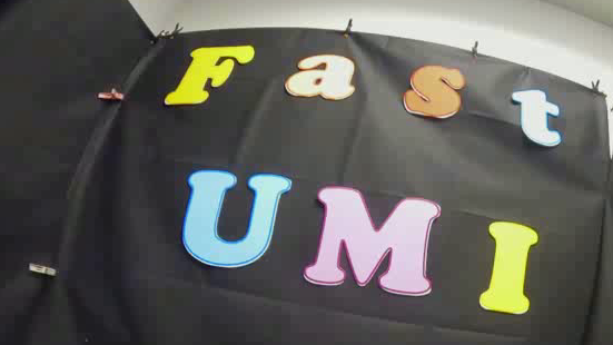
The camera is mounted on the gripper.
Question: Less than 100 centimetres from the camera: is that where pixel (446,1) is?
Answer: no

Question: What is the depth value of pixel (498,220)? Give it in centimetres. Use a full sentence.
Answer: In this image, the depth of pixel (498,220) is roughly 90.9 centimetres.

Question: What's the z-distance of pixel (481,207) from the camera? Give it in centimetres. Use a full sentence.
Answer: The camera sees pixel (481,207) at a depth of 93.4 centimetres.

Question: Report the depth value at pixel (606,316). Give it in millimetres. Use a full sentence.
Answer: Pixel (606,316) appears at a camera distance of 667 millimetres.

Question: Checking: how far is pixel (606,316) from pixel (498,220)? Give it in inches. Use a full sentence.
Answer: The distance of pixel (606,316) from pixel (498,220) is about 18.8 inches.

